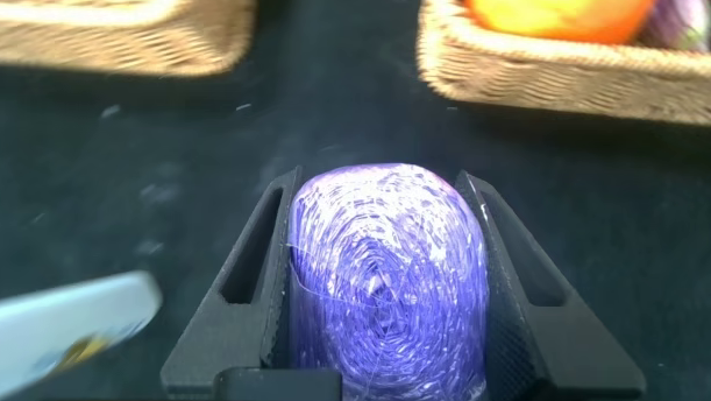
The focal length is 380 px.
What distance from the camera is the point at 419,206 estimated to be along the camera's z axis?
9.0cm

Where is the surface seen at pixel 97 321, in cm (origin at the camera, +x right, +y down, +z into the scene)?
(-12.6, 5.9, 18.0)

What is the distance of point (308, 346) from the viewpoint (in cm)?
8.7

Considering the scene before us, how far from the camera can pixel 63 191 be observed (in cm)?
23.5

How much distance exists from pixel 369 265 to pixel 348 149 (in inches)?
5.47

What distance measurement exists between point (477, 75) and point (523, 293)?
5.40 inches

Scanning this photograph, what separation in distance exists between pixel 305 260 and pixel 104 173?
0.680ft

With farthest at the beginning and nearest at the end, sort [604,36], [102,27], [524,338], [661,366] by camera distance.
[661,366] > [102,27] > [604,36] > [524,338]

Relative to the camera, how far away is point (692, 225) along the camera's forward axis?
199mm

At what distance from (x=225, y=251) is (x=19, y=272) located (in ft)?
0.46

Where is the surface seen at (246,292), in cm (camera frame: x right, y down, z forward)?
(-2.3, 2.0, 8.0)

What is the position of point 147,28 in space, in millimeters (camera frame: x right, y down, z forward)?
(-94, -78, 169)

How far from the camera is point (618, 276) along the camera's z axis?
202 millimetres

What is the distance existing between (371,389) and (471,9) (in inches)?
6.28

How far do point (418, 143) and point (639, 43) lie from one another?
11.9cm

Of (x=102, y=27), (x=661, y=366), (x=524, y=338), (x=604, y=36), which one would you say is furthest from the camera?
(x=661, y=366)

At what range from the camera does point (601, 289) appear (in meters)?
0.20

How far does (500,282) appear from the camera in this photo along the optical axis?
0.08m

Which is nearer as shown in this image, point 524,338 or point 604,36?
point 524,338

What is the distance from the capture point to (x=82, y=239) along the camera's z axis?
0.23 m

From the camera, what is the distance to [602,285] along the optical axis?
0.20 meters

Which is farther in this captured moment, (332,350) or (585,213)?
(585,213)
